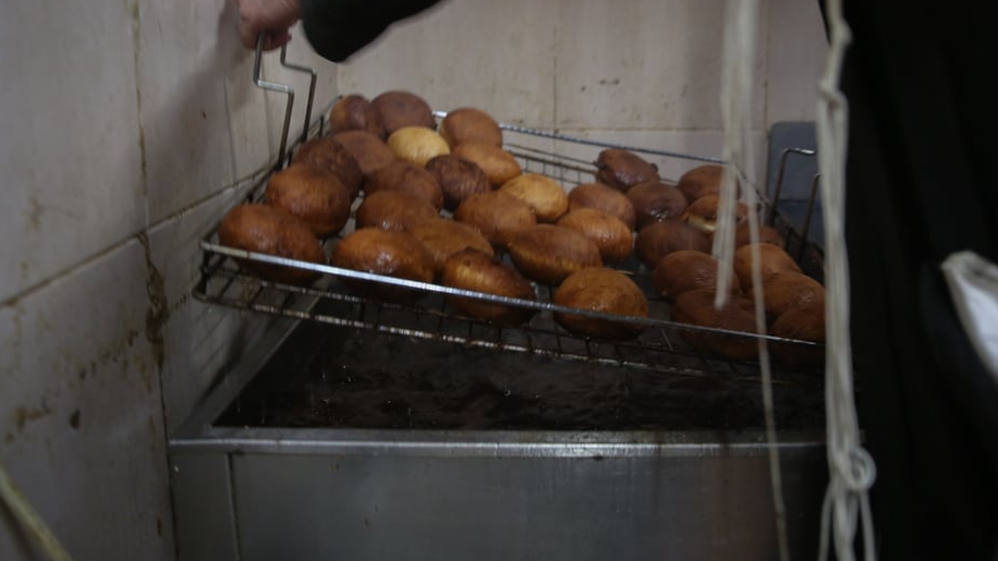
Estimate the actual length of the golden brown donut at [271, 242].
3.2 inches
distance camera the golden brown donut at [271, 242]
25.1 inches
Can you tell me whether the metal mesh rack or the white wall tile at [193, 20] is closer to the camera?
The white wall tile
